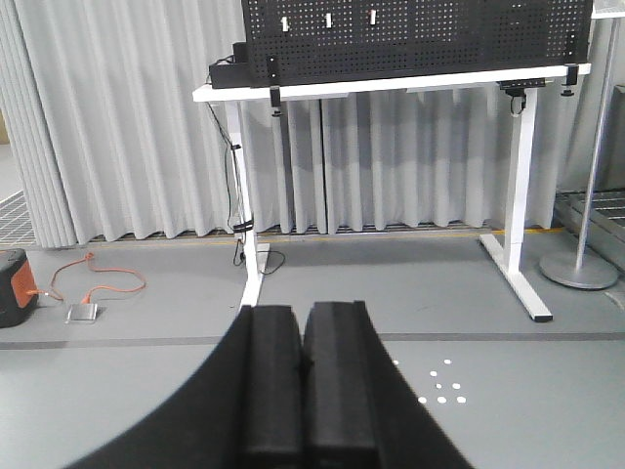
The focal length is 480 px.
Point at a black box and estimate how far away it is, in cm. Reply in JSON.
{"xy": [15, 285], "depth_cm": 181.8}
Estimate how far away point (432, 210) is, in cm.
238.0
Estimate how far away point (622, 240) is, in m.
1.823
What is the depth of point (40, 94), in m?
2.185
